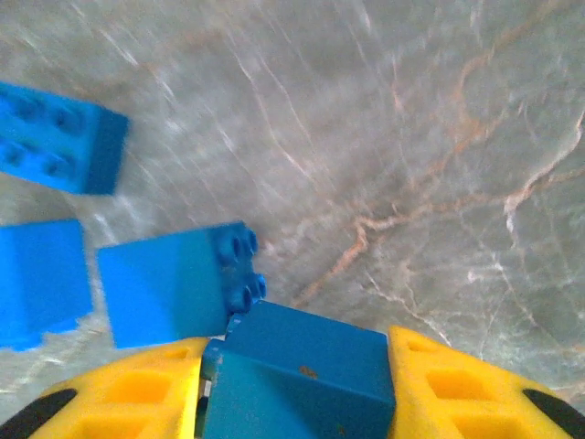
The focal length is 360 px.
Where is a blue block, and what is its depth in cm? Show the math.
Position in the image: (61, 144)
Edge pixels: (45, 185), (66, 98)
Span in the image = √((66 - 45)² + (185 - 98)²) = 89 px
Physical span ≈ 3.1 cm
Distance from the camera = focal length × physical span / span in the image = 360 × 3.1 / 89 = 12.5 cm
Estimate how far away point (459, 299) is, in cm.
11.9
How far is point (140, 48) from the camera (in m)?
0.136
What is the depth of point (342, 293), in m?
0.126
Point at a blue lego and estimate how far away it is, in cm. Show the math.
Position in the image: (175, 287)
Edge pixels: (106, 302), (254, 272)
Span in the image = √((254 - 106)² + (302 - 272)²) = 151 px
Physical span ≈ 4.6 cm
Distance from the camera = focal length × physical span / span in the image = 360 × 4.6 / 151 = 11.0 cm
